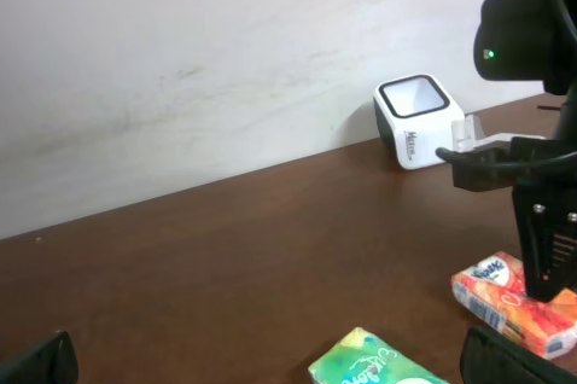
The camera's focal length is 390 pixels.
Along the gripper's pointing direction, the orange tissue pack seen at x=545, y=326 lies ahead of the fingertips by 12 centimetres.
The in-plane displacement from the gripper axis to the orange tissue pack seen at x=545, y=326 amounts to 18 centimetres to the right and 10 centimetres down.
